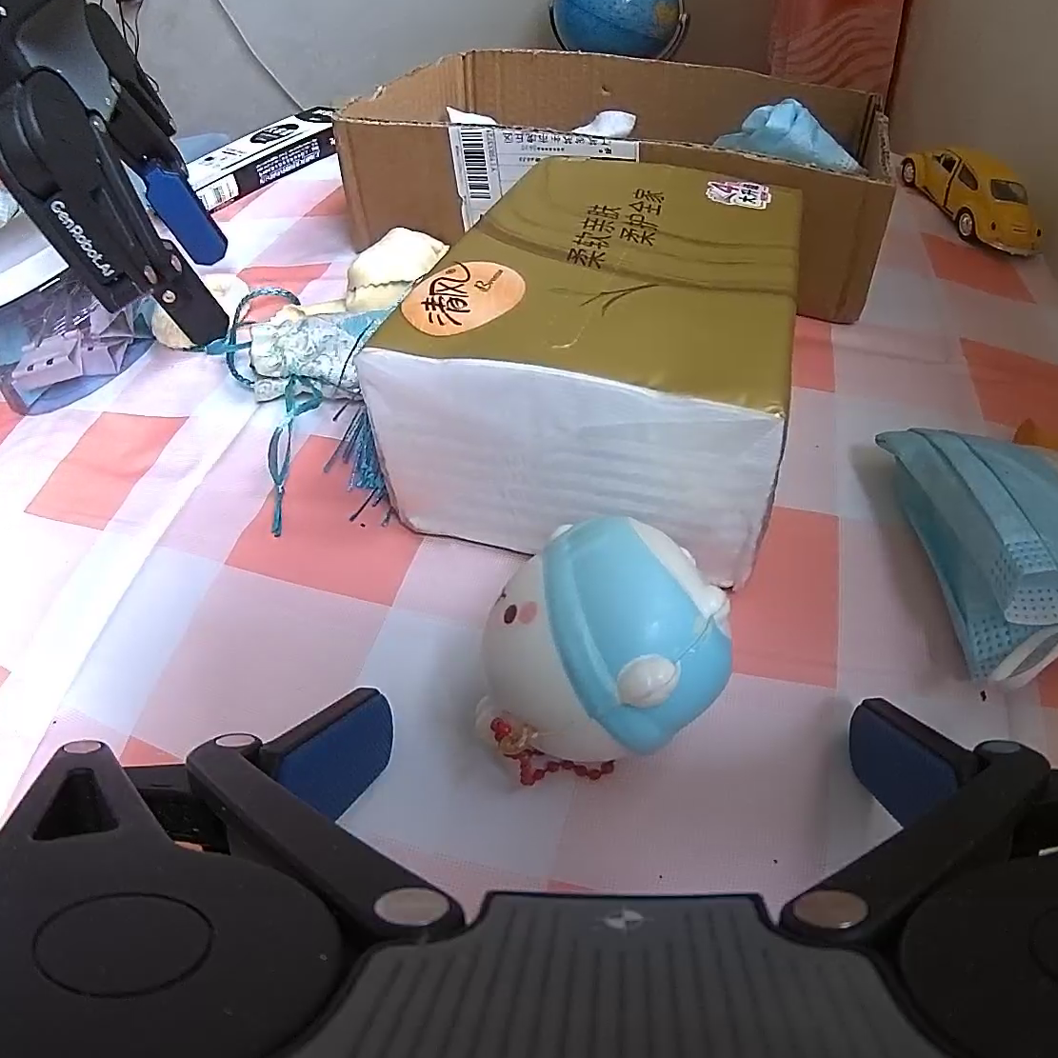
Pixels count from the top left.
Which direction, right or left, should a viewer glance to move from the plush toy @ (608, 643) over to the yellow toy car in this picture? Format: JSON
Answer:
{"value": "right"}
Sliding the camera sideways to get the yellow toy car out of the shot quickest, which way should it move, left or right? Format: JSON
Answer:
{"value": "left"}
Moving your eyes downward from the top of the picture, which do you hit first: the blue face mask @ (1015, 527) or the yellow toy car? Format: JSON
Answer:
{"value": "the yellow toy car"}
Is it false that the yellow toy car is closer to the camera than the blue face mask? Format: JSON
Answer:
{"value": "yes"}
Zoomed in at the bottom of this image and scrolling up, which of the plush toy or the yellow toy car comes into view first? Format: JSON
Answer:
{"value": "the plush toy"}
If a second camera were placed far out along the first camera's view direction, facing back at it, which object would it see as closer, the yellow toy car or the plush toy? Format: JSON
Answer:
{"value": "the yellow toy car"}
